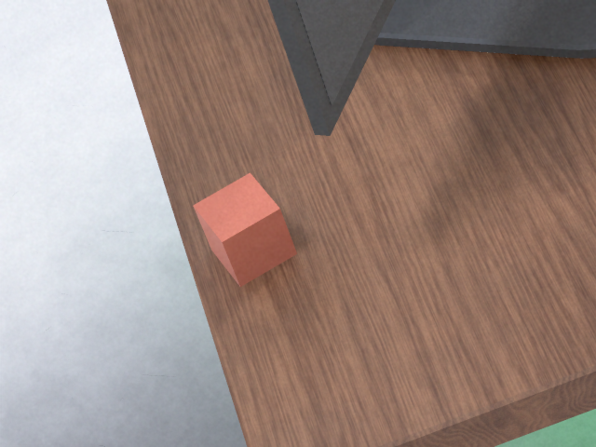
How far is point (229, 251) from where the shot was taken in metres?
1.092

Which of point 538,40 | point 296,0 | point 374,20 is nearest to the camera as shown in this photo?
point 296,0

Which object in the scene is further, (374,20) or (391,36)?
(391,36)

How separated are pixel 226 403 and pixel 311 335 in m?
1.176

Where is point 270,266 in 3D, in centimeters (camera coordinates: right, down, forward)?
(-1.4, 2.2, 111.2)

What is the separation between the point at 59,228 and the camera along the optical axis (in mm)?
2491

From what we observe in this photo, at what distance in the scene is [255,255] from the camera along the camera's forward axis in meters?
1.102

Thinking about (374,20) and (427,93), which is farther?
(427,93)

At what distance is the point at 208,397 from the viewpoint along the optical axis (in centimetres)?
225.2

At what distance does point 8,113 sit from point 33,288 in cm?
31.5

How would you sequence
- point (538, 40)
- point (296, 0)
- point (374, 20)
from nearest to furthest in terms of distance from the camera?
point (296, 0), point (374, 20), point (538, 40)

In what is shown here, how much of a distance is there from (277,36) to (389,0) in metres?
0.192

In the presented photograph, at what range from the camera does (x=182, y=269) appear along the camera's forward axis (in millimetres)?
2393

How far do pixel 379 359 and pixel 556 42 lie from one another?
0.222 metres

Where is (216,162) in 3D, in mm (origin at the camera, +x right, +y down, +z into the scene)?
(-45, -33, 1180)

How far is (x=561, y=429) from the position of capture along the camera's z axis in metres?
2.105

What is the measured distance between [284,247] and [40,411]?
123.5 cm

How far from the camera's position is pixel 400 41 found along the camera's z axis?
120.1cm

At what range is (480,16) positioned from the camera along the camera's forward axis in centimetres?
119.2

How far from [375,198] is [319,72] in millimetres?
152

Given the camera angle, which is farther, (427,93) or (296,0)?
(427,93)

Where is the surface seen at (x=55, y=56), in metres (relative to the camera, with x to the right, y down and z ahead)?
(-0.306, -0.211, 2.714)

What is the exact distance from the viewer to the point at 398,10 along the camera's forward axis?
121.4 centimetres
